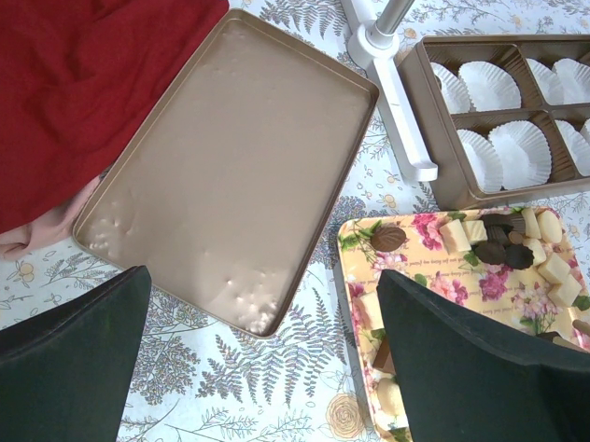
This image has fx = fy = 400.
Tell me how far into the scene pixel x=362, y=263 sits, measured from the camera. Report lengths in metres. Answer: 0.415 metres.
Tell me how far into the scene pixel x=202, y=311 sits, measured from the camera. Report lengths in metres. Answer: 0.355 metres.
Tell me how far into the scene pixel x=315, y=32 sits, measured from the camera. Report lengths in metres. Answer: 0.499 metres.
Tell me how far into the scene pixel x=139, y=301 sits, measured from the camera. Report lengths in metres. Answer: 0.133 metres.
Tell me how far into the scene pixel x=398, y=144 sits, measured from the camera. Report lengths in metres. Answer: 0.465 metres.
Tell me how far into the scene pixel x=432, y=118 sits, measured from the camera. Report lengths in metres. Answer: 0.455 metres.
